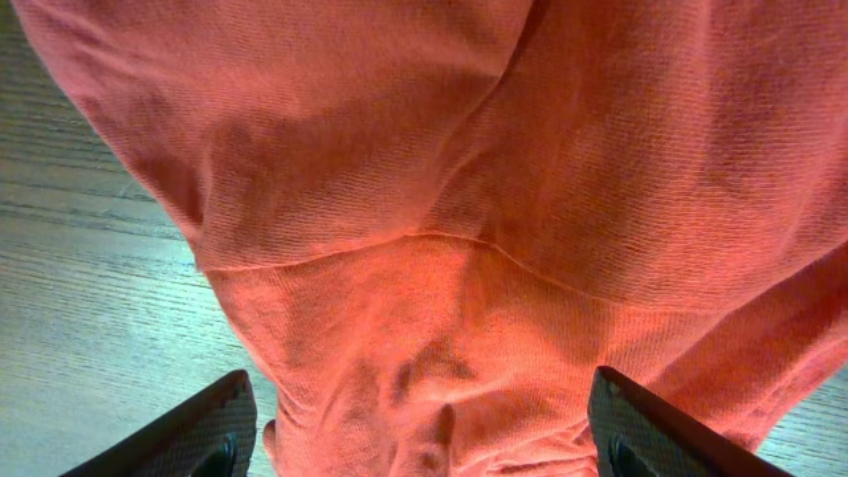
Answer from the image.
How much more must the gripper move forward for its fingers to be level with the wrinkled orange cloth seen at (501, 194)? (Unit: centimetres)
2.4 centimetres.
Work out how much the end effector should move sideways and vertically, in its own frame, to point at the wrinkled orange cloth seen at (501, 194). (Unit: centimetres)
Right: 1.8 centimetres, then up: 3.8 centimetres.
